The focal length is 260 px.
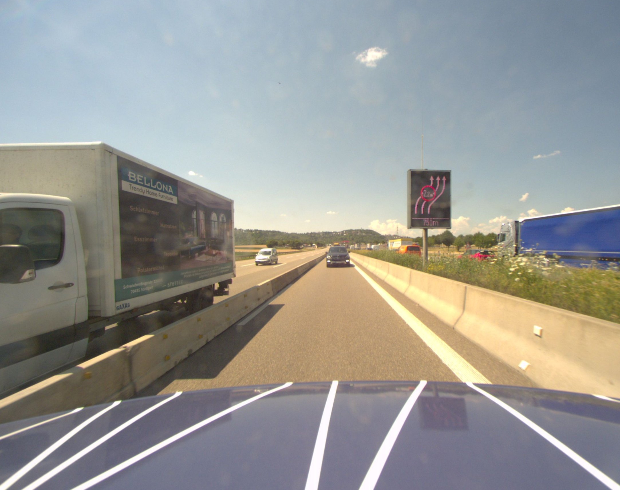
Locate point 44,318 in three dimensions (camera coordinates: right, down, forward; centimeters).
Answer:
(-278, 78, 305)

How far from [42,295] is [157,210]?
219cm

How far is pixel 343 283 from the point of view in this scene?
12152 mm

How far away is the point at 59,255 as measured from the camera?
362cm

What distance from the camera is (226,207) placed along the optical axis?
7.38m

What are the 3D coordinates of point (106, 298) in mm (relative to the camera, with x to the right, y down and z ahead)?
(-2684, 723, 3776)

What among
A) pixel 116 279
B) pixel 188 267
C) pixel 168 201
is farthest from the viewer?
pixel 188 267

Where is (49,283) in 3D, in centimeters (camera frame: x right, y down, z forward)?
(-256, 39, 286)

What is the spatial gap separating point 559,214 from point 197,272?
2116 cm

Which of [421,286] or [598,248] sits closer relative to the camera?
[421,286]

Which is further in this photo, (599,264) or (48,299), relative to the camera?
(599,264)

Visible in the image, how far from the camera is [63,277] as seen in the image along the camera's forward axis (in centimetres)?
327

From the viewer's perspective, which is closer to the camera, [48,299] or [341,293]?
[48,299]

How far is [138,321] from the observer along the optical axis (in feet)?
16.3

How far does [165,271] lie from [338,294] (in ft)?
18.9

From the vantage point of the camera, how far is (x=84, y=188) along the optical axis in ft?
12.5

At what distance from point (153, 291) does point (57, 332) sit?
1.35 m

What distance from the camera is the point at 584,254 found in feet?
44.4

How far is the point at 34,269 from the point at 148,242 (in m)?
1.34

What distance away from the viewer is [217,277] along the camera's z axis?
22.2 ft

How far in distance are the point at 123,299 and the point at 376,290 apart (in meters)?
7.82

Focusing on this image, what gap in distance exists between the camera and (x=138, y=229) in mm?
4207

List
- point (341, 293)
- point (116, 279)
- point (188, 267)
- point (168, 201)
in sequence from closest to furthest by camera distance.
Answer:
point (116, 279), point (168, 201), point (188, 267), point (341, 293)
